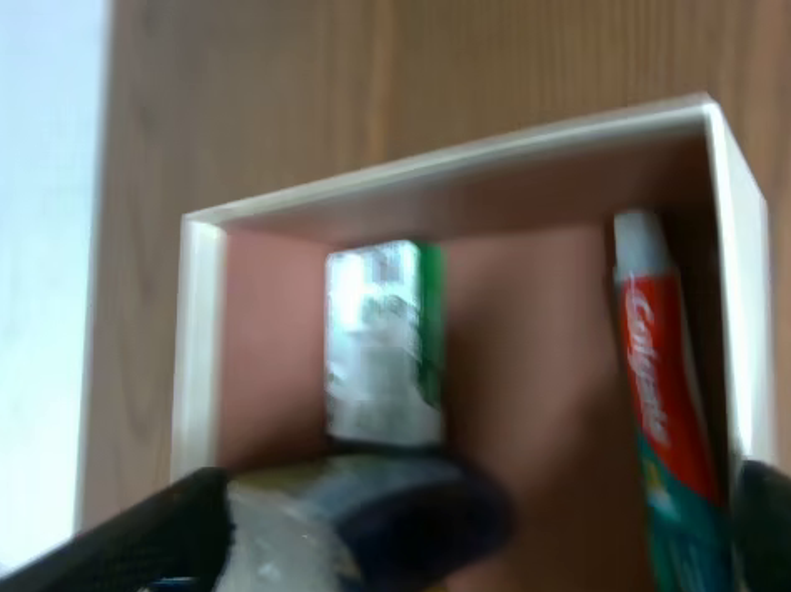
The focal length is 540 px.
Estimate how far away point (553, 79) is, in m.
0.23
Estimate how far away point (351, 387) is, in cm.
23.9
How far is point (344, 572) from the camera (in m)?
0.15
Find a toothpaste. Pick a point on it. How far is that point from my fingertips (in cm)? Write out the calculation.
Where the fingertips would meet: pixel (466, 492), depth ≈ 9.5 cm
Toothpaste: pixel (688, 539), depth ≈ 16.5 cm
Ahead = object depth − fingertip depth = 16.5 − 9.5 = 7.0 cm
Right of the fingertips ≈ 6.7 cm
Down from the fingertips ≈ 3.9 cm
Distance = √(ahead² + right² + down²) = √(7.0² + 6.7² + 3.9²) = 10.4 cm
